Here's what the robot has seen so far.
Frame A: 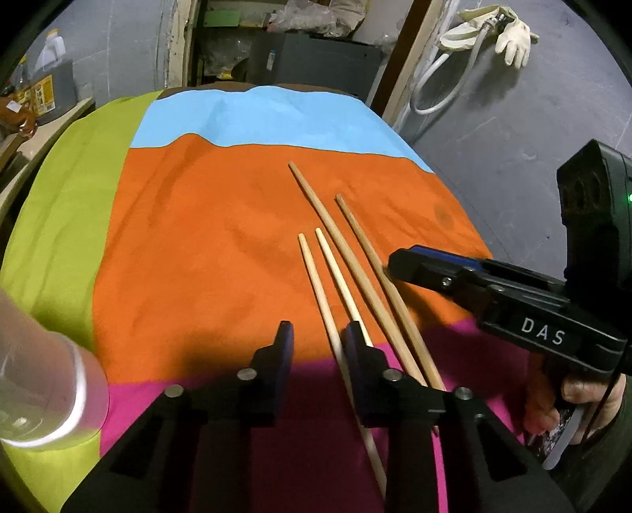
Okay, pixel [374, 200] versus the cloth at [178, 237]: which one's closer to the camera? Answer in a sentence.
Pretty sure it's the cloth at [178, 237].
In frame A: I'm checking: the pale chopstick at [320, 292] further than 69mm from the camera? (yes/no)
yes
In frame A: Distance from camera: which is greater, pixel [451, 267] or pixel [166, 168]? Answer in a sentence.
I'd go with pixel [166, 168].
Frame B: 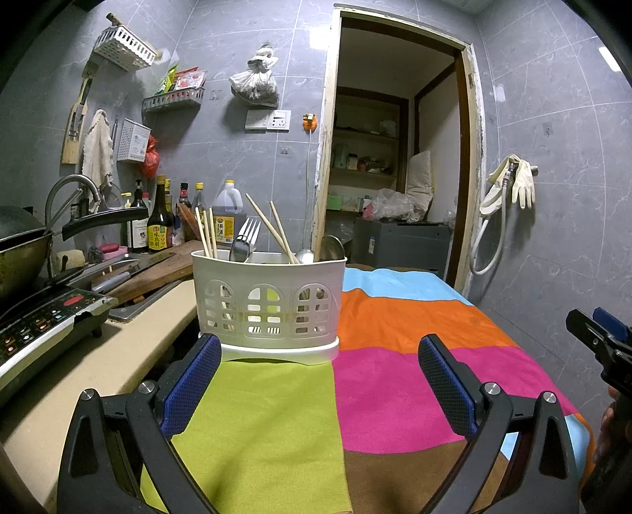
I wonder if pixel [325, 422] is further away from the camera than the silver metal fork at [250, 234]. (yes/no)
no
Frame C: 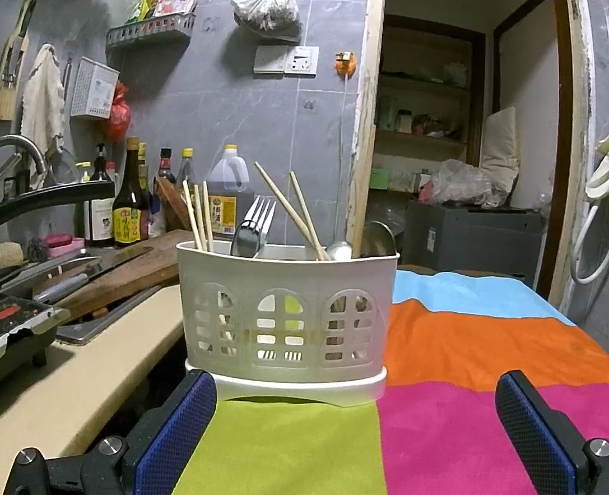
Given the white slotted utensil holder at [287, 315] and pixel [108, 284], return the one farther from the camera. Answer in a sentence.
It would be pixel [108, 284].
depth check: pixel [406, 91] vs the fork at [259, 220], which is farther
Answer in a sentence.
Pixel [406, 91], it's more distant.
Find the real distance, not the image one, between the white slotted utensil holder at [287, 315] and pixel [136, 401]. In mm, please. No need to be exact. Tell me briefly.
Around 191mm.
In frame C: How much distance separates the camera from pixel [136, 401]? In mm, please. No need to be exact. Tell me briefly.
Around 292mm.
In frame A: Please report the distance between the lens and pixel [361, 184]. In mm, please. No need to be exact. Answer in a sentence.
That's 212mm.
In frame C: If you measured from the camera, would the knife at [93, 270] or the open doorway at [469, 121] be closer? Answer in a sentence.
I'd say the knife.
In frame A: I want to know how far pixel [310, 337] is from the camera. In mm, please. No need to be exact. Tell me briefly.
About 124mm from the camera.
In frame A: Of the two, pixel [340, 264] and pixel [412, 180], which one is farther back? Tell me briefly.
Probably pixel [412, 180].
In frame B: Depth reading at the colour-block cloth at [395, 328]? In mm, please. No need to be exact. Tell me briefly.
380mm or so.
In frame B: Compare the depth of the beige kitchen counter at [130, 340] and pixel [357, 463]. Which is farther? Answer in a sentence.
That would be the beige kitchen counter at [130, 340].
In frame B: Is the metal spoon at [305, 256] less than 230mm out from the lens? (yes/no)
no
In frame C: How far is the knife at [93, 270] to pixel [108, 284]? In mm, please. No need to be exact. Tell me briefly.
approx 98mm
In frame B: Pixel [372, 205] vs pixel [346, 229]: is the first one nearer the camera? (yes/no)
yes
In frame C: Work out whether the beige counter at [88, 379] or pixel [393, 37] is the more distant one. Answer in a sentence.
I'd go with pixel [393, 37].
